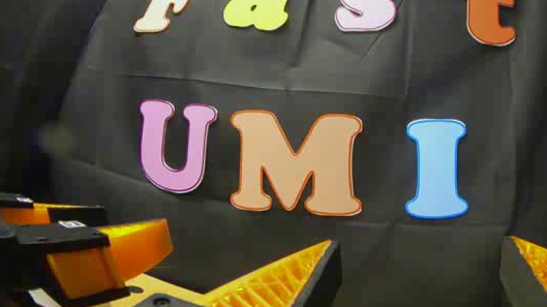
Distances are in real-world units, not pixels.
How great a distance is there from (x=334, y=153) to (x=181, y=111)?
505mm

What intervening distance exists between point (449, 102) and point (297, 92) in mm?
417

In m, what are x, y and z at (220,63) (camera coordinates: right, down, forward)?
(-0.181, -0.307, 1.041)

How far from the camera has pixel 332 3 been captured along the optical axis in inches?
38.57

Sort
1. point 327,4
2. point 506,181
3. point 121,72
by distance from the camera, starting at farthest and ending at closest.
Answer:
1. point 121,72
2. point 327,4
3. point 506,181

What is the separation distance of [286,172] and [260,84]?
0.298 meters

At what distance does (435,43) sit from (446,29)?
0.071 meters

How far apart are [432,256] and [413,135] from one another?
0.356 meters

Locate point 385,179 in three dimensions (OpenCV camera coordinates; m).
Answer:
(0.273, 0.074, 0.811)

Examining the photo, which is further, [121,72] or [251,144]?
[121,72]

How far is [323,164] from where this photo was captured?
86.7 centimetres

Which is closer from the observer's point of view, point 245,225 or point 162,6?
point 245,225

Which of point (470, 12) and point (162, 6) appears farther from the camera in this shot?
point (162, 6)

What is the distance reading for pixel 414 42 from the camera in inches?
33.60

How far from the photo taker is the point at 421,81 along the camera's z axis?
825mm

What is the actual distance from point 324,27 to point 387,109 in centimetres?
36.1

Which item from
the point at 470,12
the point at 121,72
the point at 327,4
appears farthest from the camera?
the point at 121,72

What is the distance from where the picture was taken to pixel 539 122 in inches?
27.12

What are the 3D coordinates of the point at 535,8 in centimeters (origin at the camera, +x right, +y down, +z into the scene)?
(78.1, -52.4, 74.1)

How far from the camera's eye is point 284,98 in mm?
941

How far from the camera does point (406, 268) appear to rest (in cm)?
75.8

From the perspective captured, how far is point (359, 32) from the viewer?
0.921m

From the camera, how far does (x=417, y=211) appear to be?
2.522ft
